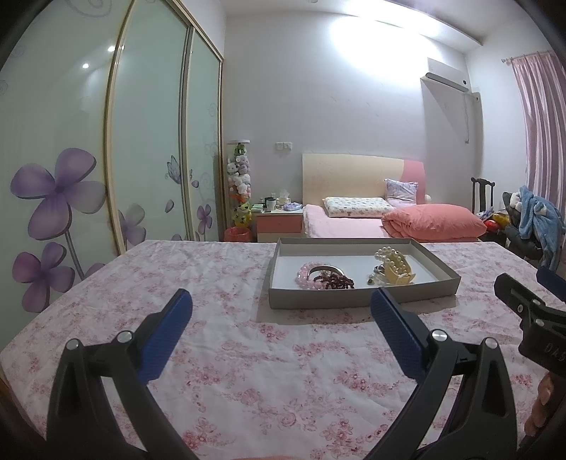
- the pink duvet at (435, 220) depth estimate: 111.9 cm.
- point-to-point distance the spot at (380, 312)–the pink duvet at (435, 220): 137.7 cm.
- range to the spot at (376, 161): 213.0 cm.
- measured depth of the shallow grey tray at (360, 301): 28.2 cm.
